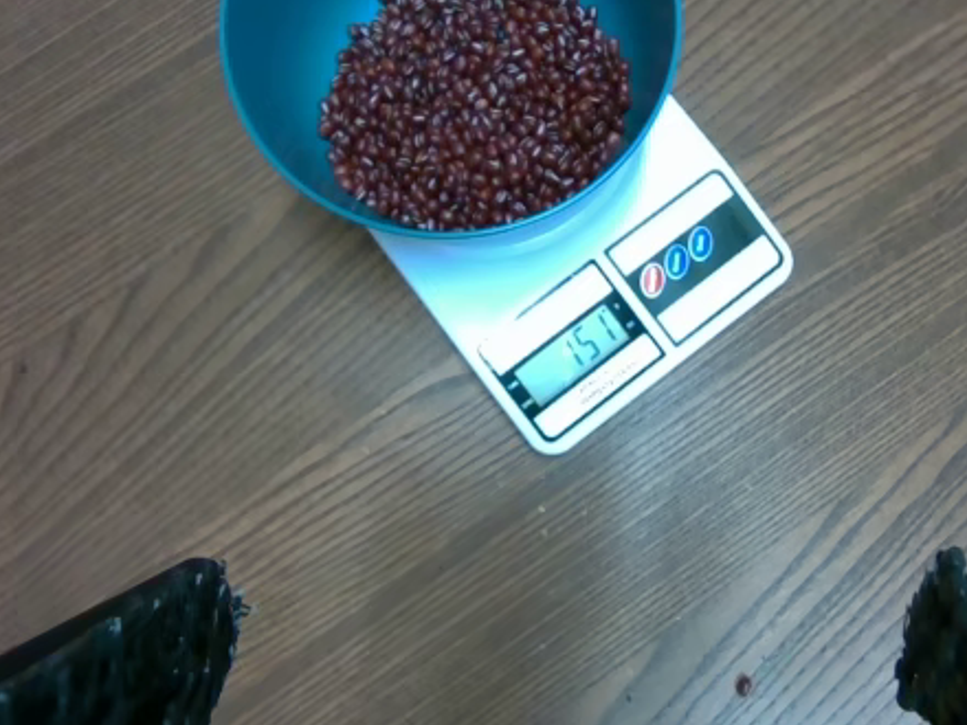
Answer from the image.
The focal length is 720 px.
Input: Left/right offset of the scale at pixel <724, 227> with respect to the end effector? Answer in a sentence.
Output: The side offset from the fingertips to the scale at pixel <724, 227> works out to 6.6 centimetres to the right.
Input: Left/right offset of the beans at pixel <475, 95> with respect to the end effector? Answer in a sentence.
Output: The side offset from the fingertips to the beans at pixel <475, 95> works out to 4.7 centimetres to the left.
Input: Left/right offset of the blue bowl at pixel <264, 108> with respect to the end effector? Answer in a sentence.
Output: The side offset from the fingertips to the blue bowl at pixel <264, 108> works out to 12.0 centimetres to the left.
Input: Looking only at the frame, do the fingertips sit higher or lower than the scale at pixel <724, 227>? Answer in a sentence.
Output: The fingertips are lower in the frame.
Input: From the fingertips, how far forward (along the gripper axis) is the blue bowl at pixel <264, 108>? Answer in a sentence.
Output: The blue bowl at pixel <264, 108> lies ahead of the gripper tips, along the gripper axis, by 20.9 centimetres.
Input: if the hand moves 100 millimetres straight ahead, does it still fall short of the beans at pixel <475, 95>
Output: yes
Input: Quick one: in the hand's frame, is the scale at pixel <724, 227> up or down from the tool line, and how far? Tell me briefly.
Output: Go 2.5 centimetres down.
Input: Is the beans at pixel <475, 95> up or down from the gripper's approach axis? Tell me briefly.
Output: It's up.
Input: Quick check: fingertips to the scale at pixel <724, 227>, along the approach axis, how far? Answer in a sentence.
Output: Only counting the approach direction, the scale at pixel <724, 227> is forward of the fingertip plane by 25.7 centimetres.
